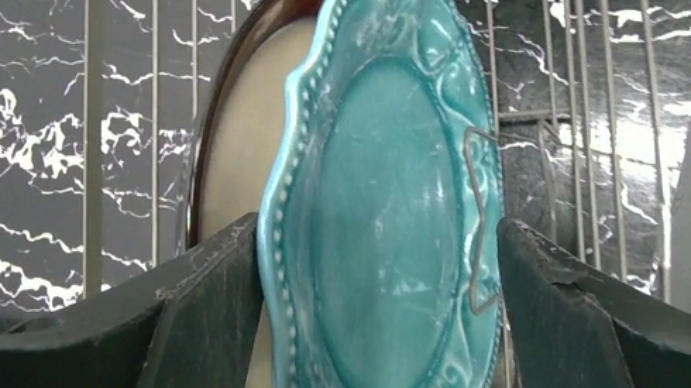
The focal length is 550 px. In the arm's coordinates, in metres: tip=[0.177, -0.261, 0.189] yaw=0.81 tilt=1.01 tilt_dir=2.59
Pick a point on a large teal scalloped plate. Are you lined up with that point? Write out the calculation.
Large teal scalloped plate: at (371, 234)
Where the gripper would land if it went straight down: (469, 222)
Gap right in the image: about -0.021 m
Gap up in the image: about -0.004 m
Image right, in the arm's axes = (cos(yaw), sin(yaw)) = (cos(0.81), sin(0.81)) = (0.689, 0.724)
Image up, in the arm's axes = (-sin(yaw), cos(yaw)) = (-0.724, 0.689)
Move = gap right * image right + gap up * image up = -0.021 * (0.689, 0.724) + (-0.004) * (-0.724, 0.689) = (-0.012, -0.018) m
New position = tip + move = (0.177, -0.261) + (-0.012, -0.018) = (0.165, -0.279) m
Distance to move = sqrt((-0.012)^2 + (-0.018)^2) = 0.022 m
Lined up (within 0.02 m)? 0.022 >= 0.02, so no
